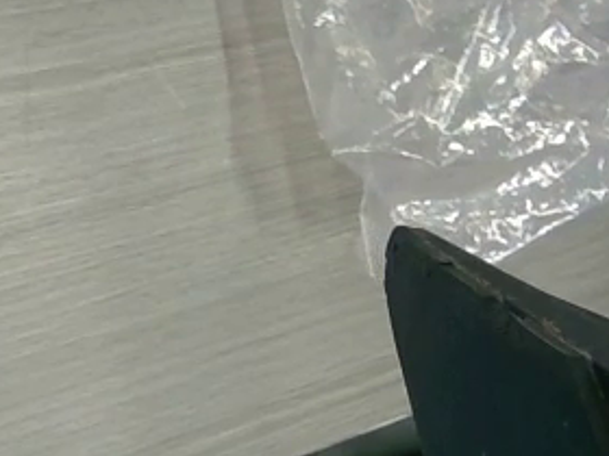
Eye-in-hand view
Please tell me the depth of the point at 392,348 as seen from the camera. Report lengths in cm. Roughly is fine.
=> 50 cm
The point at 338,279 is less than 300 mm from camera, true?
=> No
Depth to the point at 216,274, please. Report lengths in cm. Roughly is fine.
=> 43 cm
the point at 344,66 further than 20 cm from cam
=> Yes
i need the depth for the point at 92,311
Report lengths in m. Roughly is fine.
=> 0.40 m
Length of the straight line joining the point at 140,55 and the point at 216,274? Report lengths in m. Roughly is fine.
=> 0.12 m
